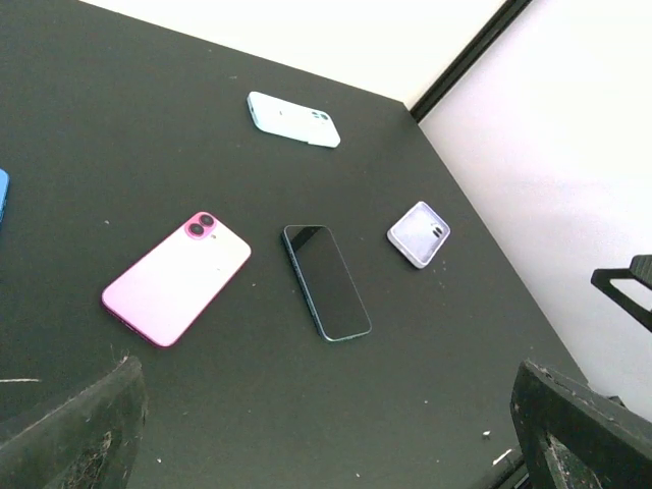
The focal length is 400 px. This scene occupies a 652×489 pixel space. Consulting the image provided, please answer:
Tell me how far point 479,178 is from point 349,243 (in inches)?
19.47

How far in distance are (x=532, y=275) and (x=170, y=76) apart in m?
0.741

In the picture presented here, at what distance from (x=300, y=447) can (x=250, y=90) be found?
49.8 cm

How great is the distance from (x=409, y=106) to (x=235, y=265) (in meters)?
0.745

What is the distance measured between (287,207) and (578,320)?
60.9 centimetres

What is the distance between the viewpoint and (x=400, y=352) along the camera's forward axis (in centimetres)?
47.2

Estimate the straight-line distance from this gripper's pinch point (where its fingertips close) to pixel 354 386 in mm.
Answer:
331

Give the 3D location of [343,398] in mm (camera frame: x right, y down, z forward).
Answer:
(16, 148, 392)

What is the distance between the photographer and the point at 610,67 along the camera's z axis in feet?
2.293

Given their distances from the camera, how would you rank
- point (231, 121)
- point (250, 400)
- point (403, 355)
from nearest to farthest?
1. point (250, 400)
2. point (403, 355)
3. point (231, 121)

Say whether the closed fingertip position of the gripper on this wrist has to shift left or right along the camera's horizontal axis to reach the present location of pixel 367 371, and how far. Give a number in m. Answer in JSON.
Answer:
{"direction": "right", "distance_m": 0.042}

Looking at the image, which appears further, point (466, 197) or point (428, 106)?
point (428, 106)

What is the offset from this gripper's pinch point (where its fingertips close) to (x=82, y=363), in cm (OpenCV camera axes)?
(-17.7, 5.0, 19.0)

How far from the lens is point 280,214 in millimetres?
489

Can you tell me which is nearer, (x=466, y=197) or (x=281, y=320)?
(x=281, y=320)

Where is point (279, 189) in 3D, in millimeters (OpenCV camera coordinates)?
(-61, -74, 514)

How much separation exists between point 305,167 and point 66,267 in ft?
1.108

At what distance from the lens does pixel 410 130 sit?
2.846 ft

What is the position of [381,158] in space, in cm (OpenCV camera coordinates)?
(9.7, -16.0, 71.9)

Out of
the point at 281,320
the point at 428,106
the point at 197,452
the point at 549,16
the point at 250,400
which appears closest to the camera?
the point at 197,452

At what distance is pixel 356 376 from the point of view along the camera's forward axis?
0.416 metres

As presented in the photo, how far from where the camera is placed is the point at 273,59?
0.715 metres

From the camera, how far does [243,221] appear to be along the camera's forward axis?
44.9 centimetres

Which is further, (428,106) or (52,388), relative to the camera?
(428,106)

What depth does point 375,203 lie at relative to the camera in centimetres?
62.4

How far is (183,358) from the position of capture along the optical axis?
1.078 ft

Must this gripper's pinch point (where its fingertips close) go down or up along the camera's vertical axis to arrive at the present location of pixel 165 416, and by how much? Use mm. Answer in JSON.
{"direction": "down", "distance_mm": 93}
